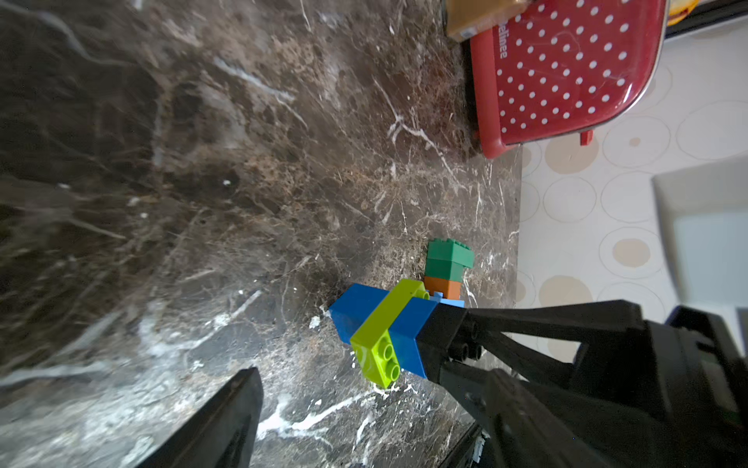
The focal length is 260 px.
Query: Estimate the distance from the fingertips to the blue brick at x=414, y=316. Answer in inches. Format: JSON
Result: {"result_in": 2.9}
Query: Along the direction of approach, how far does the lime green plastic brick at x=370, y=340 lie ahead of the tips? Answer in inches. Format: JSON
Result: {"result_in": 2.0}
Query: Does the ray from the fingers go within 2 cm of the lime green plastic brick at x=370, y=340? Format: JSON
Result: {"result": false}
